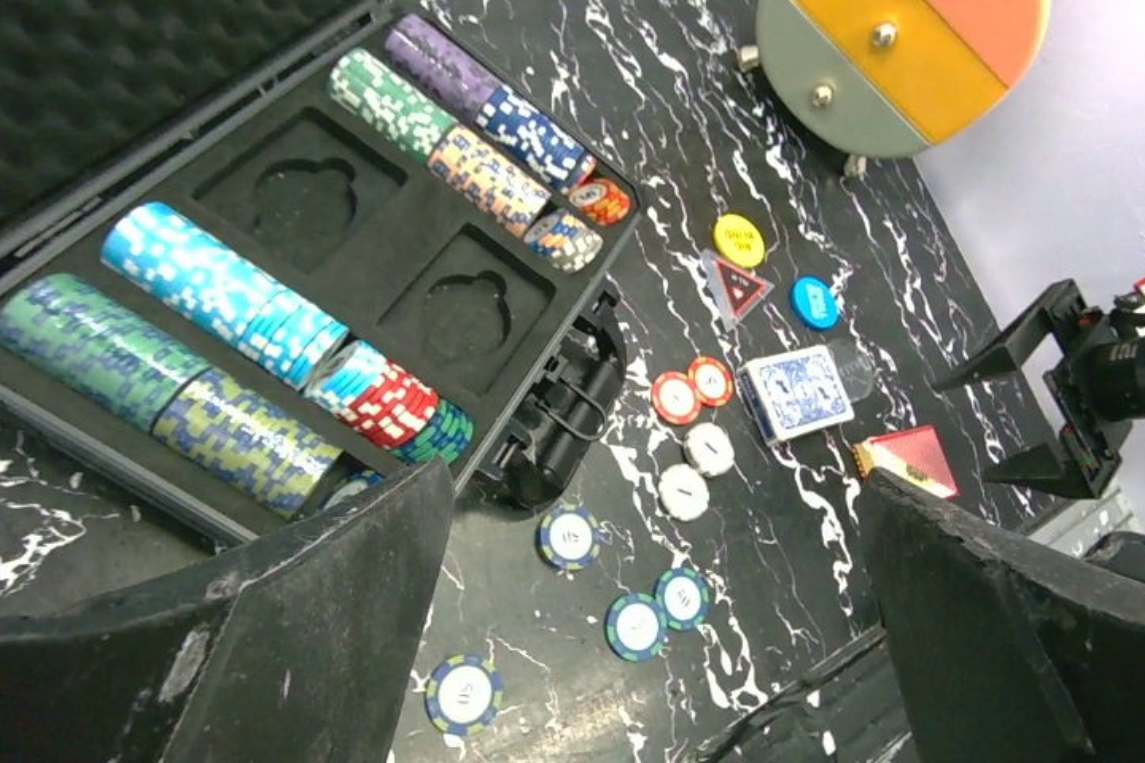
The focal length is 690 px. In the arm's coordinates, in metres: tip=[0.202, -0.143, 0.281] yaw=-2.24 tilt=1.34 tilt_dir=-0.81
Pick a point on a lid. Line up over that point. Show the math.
Lid: at (113, 64)
Going straight down, the gripper lands at: (389, 604)
Error right in the image ≈ -0.178 m
Error up in the image ≈ 0.233 m
Image right, in the arm's axes = (cos(yaw), sin(yaw)) = (cos(-2.24), sin(-2.24)) = (-0.620, -0.784)
Image up, in the arm's axes = (-sin(yaw), cos(yaw)) = (0.784, -0.620)
Move = error right × image right + error up × image up = -0.178 × (-0.620, -0.784) + 0.233 × (0.784, -0.620) = (0.293, -0.005) m
Target = tip + move = (0.202, -0.143) + (0.293, -0.005) = (0.495, -0.148) m
Distance to move = √(0.293² + (-0.005)²) = 0.293 m
Lined up before the move (within 0.02 m)? 0.293 ≥ 0.02, so no
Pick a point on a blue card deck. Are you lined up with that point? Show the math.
Blue card deck: at (792, 390)
Going straight down, the gripper lands at: (389, 604)
Error right in the image ≈ 0.274 m
Error up in the image ≈ 0.179 m
Image right, in the arm's axes = (cos(yaw), sin(yaw)) = (cos(-2.24), sin(-2.24)) = (-0.620, -0.784)
Image up, in the arm's axes = (-sin(yaw), cos(yaw)) = (0.784, -0.620)
Move = error right × image right + error up × image up = 0.274 × (-0.620, -0.784) + 0.179 × (0.784, -0.620) = (-0.030, -0.326) m
Target = tip + move = (0.202, -0.143) + (-0.030, -0.326) = (0.172, -0.469) m
Distance to move = √((-0.030)² + (-0.326)²) = 0.327 m
Lined up (within 0.02 m)? 0.327 ≥ 0.02, so no
